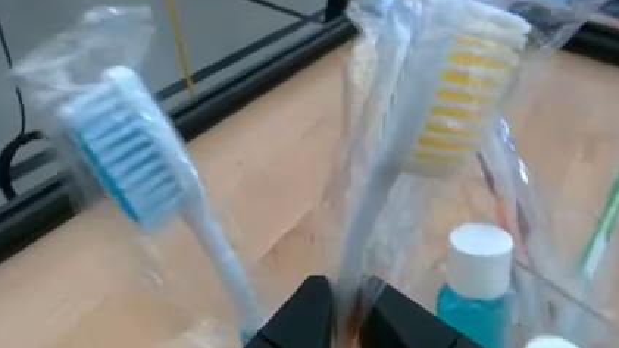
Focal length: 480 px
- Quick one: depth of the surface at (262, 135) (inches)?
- 14.9 inches.
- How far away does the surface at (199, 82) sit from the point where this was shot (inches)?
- 82.9 inches.
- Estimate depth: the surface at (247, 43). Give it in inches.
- 97.2 inches.
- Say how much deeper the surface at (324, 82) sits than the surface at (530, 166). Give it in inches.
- 2.9 inches.
